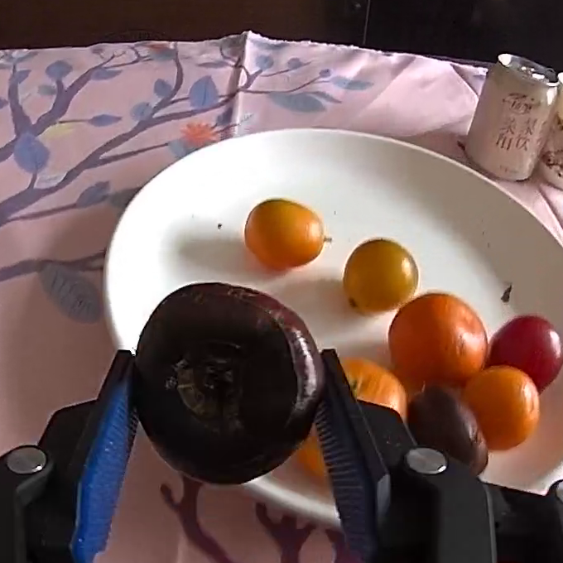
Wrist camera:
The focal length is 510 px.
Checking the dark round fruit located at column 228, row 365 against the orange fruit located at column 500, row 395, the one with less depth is the dark round fruit.
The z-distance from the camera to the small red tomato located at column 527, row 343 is 19.2 centimeters.
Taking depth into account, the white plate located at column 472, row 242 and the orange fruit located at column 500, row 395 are 14.5 centimeters apart.
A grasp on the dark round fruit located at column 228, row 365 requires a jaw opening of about 4.1 centimeters.
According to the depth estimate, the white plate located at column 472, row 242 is 29.4 centimeters from the camera.
